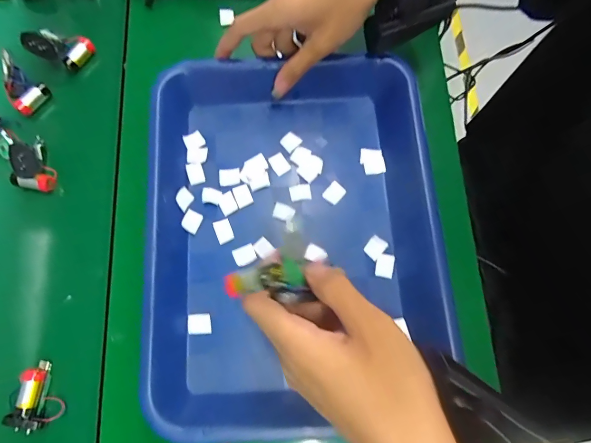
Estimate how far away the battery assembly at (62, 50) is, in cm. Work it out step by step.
Edge pixels: (21, 32), (87, 62)
Real size: about 7.5 cm
Apparent size = sqrt((87 - 21)^2 + (62 - 32)^2) = 72 px
Focal length: about 340 px
Depth = focal length * real size / apparent size = 340 * 7.5 / 72 = 35.4 cm
